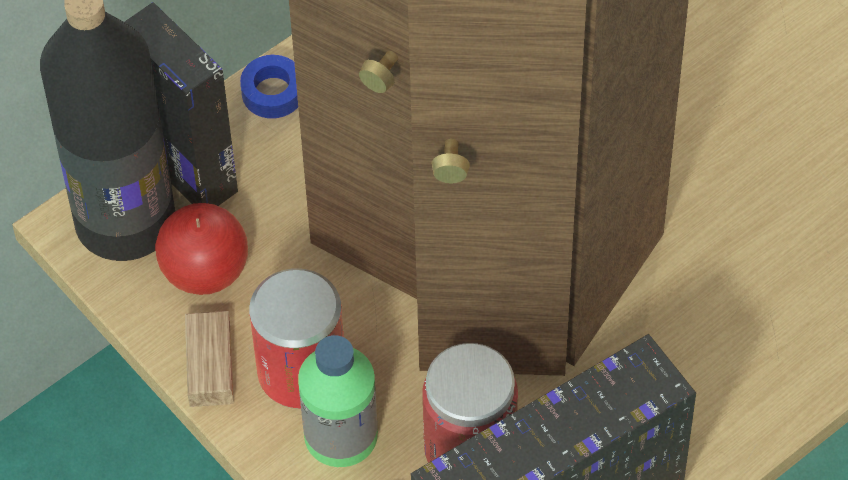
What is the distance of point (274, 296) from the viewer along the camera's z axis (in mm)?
2314

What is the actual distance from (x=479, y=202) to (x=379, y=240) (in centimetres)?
23.3

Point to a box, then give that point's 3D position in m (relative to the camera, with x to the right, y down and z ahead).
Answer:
(189, 110), at (-0.192, -0.106, 2.349)

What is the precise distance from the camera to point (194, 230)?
7.854 feet

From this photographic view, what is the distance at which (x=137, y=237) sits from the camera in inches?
95.95

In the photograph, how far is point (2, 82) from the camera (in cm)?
291.6

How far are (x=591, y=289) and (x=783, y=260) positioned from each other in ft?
0.69

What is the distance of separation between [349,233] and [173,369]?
0.610 feet

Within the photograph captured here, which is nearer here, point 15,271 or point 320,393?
point 320,393

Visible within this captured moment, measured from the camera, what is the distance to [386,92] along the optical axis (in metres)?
2.20

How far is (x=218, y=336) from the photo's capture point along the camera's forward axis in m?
2.39

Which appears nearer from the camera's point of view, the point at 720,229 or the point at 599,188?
the point at 599,188

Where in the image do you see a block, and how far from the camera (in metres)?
(209, 359), 2.383 metres

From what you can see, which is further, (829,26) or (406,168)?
(829,26)

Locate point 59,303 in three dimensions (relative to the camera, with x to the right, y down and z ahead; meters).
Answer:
(-0.418, 0.073, 3.295)

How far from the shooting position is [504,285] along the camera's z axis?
2.27 m

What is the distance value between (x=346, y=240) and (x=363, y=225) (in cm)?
4.3

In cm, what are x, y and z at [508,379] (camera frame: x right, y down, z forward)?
(6.7, 11.0, 226.4)

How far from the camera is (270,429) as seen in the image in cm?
237.5
